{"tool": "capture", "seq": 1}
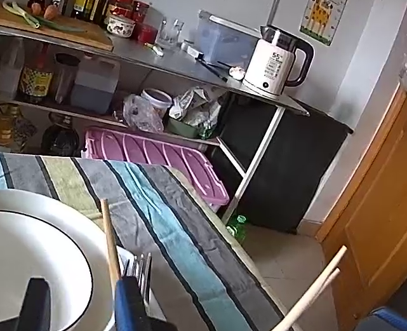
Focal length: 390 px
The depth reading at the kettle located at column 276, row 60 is 1.307 meters.
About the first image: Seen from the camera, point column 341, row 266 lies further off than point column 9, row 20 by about 1.003 meters.
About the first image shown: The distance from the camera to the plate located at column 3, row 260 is 0.251 meters.
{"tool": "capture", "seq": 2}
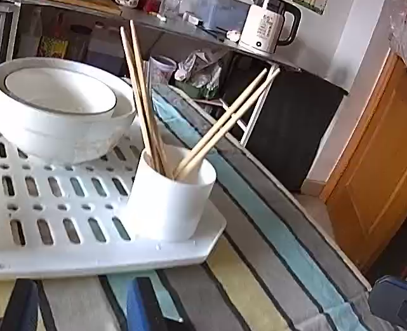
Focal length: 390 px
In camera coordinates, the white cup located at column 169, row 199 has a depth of 0.317 meters.
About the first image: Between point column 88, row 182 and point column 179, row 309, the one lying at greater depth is point column 88, row 182.
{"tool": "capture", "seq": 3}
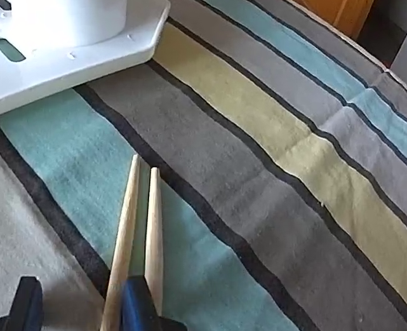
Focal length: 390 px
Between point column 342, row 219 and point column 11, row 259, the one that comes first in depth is point column 11, row 259.
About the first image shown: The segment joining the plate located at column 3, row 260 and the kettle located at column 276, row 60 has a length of 1.209 meters.
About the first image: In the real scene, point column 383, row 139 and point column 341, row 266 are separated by 0.693 meters, point to point.
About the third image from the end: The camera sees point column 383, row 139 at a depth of 1.973 meters.
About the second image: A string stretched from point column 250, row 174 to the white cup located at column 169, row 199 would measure 0.256 meters.
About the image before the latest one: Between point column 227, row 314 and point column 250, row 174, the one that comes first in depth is point column 227, row 314.
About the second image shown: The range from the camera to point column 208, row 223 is 0.375 meters.
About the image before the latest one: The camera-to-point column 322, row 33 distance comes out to 2.096 meters.
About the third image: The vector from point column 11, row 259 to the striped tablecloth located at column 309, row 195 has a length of 0.137 meters.
